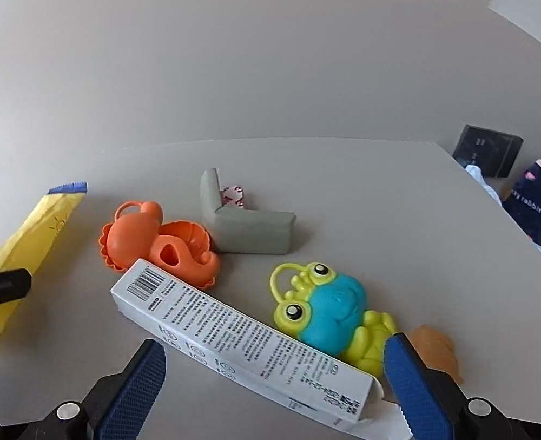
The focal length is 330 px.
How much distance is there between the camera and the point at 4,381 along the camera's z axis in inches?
4.98

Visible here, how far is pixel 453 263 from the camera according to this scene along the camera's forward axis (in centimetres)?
24.2

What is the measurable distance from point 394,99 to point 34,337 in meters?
0.414

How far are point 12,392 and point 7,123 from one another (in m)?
0.258

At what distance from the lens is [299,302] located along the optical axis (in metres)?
0.168

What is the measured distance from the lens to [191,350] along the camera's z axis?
0.153 meters

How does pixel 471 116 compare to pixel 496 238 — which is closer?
pixel 496 238

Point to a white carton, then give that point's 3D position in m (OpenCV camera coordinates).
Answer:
(242, 340), at (-0.013, 0.056, 0.147)

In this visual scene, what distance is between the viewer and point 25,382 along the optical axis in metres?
0.130

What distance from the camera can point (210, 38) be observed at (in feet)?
0.879

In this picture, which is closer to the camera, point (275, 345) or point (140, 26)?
point (275, 345)

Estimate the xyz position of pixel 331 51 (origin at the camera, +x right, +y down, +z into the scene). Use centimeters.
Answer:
(6.1, -17.3, 30.5)

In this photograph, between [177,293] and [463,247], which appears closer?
[177,293]

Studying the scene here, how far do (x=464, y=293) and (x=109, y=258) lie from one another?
0.252m

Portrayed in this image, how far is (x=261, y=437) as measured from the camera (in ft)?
0.441

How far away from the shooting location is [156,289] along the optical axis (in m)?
0.162

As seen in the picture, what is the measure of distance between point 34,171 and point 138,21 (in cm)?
17.6

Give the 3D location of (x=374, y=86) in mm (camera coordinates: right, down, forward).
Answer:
(116, -154, 343)
